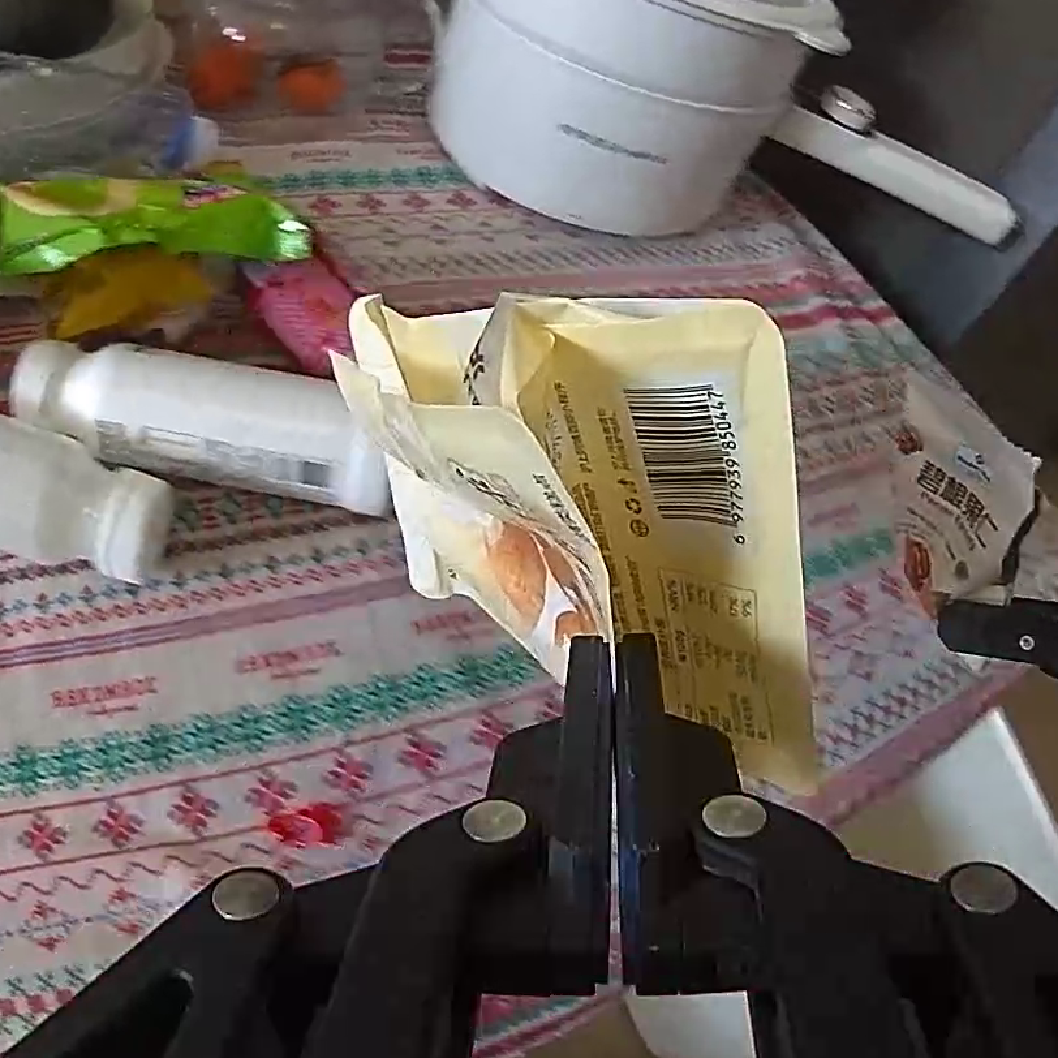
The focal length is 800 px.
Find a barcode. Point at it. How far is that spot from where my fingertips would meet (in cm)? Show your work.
Where the fingertips would meet: pixel (614, 665), depth ~ 13.1 cm
Barcode: pixel (686, 433), depth ~ 14.0 cm
Forward = object depth - fingertip depth = 14.0 - 13.1 = 0.9 cm
Right of the fingertips ~ 1.3 cm
Down from the fingertips ~ -3.9 cm
Distance = sqrt(forward**2 + right**2 + down**2) = sqrt(0.9**2 + 1.3**2 + (-3.9)**2) = 4.2 cm
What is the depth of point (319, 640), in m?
0.292
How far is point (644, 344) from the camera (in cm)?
13.9
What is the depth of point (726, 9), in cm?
37.2
